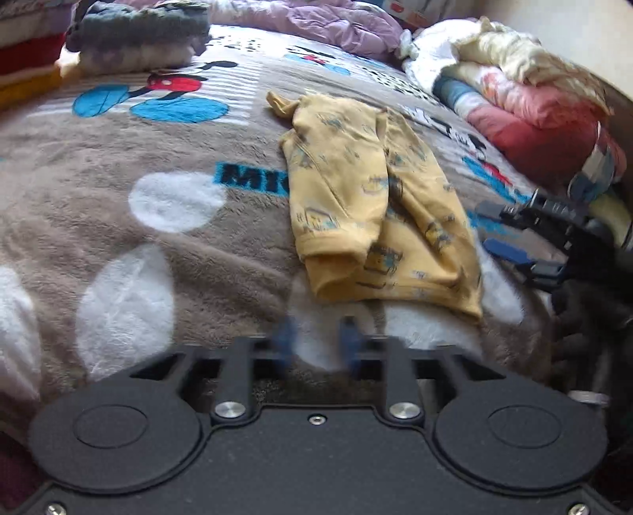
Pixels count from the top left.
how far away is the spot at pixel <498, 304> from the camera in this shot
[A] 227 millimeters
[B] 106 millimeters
A
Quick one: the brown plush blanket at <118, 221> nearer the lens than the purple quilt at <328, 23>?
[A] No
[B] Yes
B
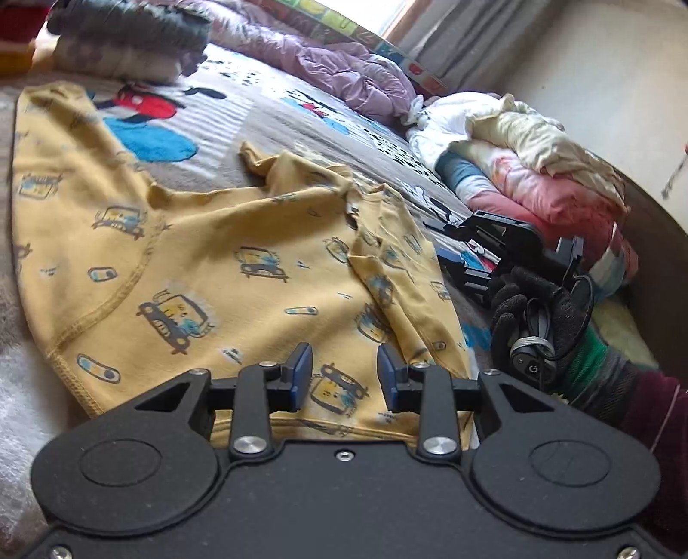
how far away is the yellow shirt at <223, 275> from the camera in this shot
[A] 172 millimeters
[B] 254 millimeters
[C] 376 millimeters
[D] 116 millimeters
A
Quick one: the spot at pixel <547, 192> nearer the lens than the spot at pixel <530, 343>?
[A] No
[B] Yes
A
